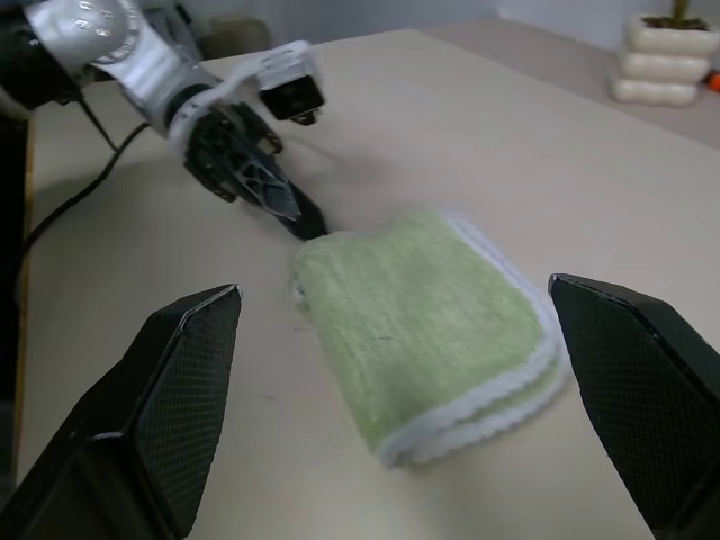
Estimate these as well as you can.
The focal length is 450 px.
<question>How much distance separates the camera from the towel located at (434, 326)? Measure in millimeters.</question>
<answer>235 mm</answer>
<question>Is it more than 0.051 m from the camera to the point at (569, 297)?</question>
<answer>Yes</answer>
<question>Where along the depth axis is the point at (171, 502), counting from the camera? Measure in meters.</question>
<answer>0.063 m</answer>
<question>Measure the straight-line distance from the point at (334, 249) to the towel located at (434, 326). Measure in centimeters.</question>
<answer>8.3 cm</answer>
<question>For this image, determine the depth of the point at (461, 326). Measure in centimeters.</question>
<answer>23.3 cm</answer>
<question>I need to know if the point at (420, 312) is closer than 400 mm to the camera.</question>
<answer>Yes</answer>
